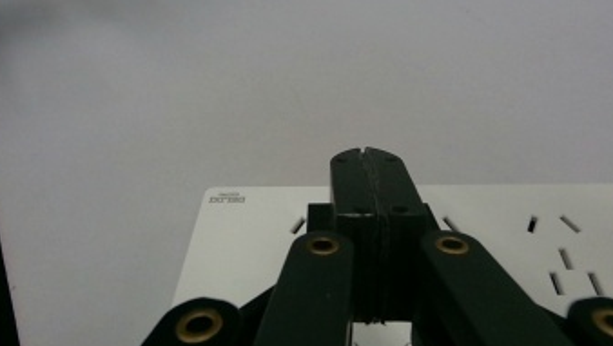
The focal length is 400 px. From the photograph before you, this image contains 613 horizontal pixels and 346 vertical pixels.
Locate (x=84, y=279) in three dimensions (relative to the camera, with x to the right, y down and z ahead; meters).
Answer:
(-0.095, 0.046, 0.176)

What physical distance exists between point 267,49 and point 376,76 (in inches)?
3.30

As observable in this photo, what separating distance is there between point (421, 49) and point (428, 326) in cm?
23.0

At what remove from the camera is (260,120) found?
23.2cm

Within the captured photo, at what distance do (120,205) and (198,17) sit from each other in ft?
0.615

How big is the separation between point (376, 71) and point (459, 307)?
0.215 meters

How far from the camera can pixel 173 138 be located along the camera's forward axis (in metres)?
0.229

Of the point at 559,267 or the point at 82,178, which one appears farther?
the point at 82,178

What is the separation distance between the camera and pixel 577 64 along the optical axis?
0.239m

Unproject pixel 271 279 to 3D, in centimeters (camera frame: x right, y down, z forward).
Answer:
(-1.2, 3.7, 14.0)

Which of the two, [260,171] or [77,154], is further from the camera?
[77,154]

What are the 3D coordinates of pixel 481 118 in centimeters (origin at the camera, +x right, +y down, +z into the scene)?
(9.9, -3.1, 21.5)

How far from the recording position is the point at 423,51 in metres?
0.262

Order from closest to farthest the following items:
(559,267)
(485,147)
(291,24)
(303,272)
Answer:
(303,272)
(559,267)
(485,147)
(291,24)

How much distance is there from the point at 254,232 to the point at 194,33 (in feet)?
0.691

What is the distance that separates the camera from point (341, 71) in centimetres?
25.5

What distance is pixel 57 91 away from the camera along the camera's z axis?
10.63 inches

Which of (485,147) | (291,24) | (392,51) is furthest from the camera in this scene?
(291,24)

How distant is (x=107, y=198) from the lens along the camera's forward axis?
20.5 centimetres

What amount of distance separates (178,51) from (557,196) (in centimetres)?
25.7

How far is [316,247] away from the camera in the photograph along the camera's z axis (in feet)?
0.245

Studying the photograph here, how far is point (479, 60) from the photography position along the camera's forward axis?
250 millimetres

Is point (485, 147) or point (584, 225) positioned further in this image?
point (485, 147)
